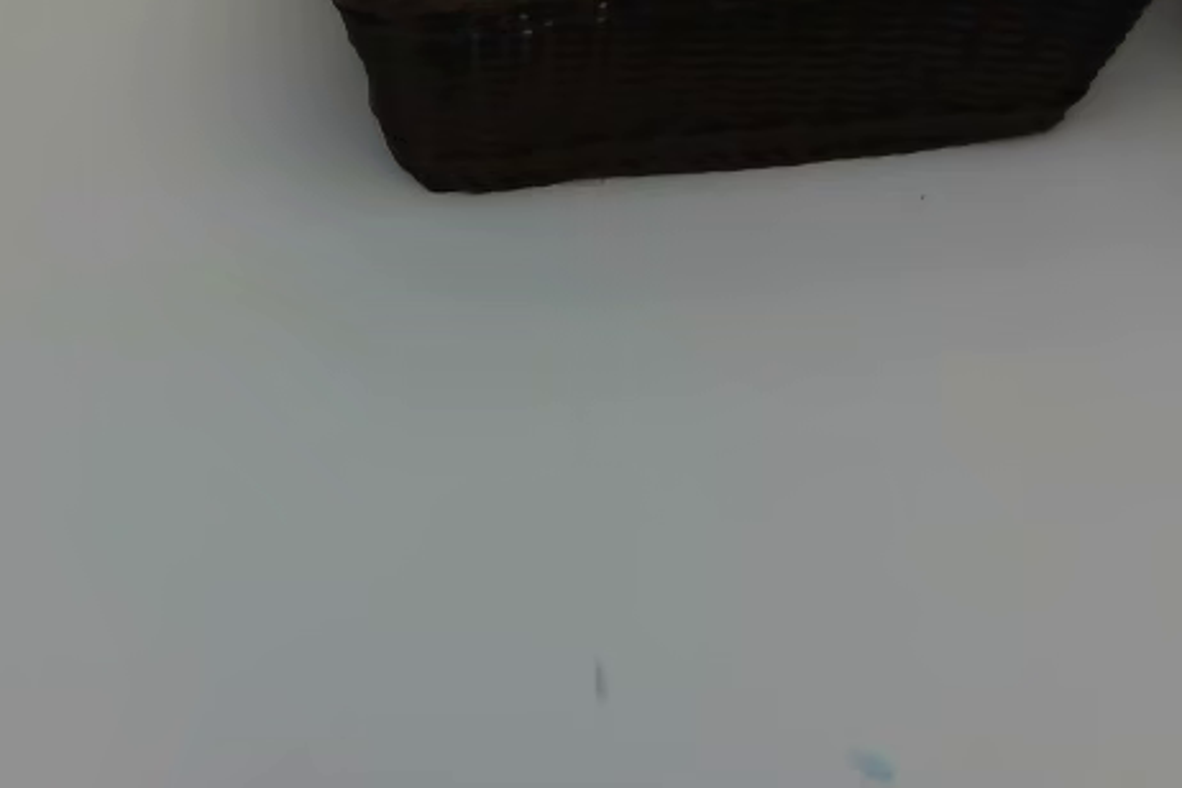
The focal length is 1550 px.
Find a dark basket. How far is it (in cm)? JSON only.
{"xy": [725, 49], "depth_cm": 46.2}
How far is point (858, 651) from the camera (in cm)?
41.1
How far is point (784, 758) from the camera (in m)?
0.391
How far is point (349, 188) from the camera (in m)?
0.526
